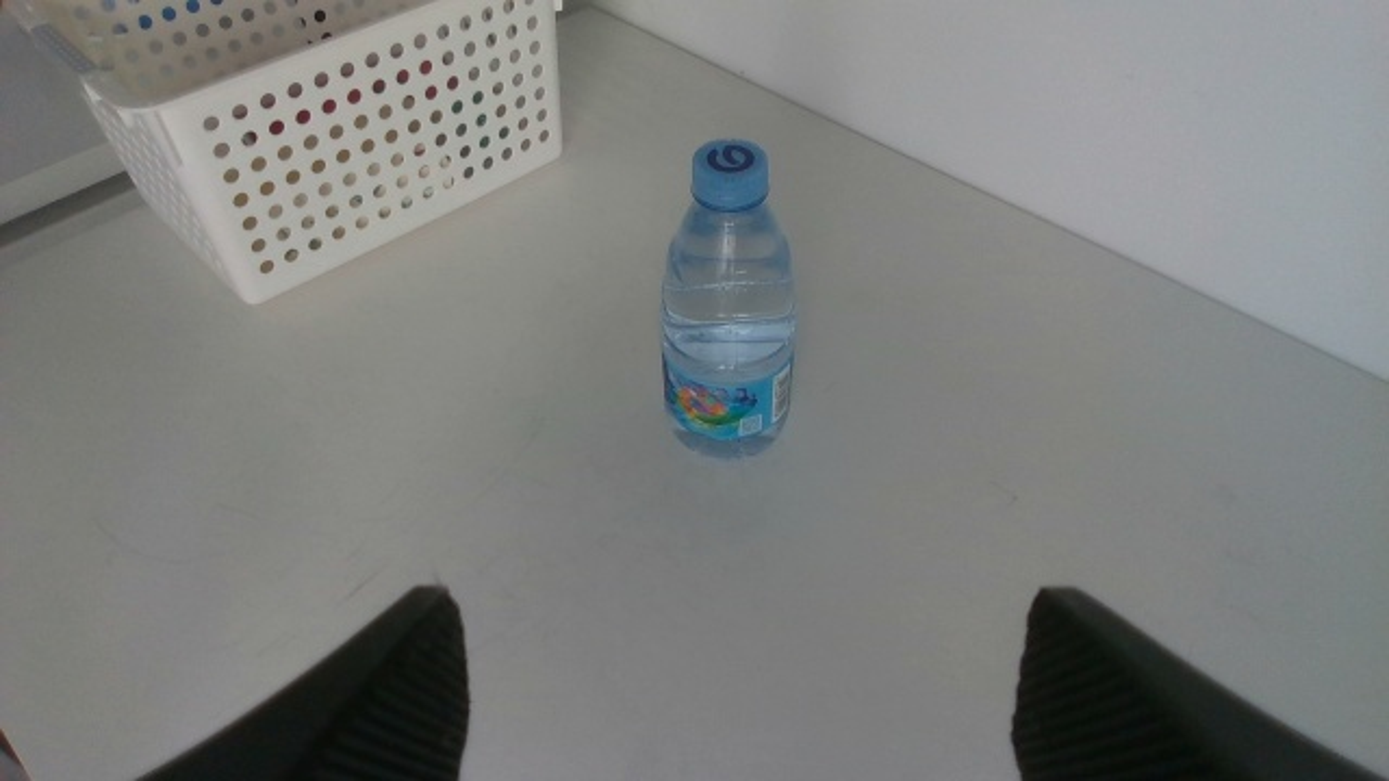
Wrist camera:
camera frame is x right, y down, z forward. where is the bottle, in centimeters?
Answer: (1.6, -4.3, 42.6)
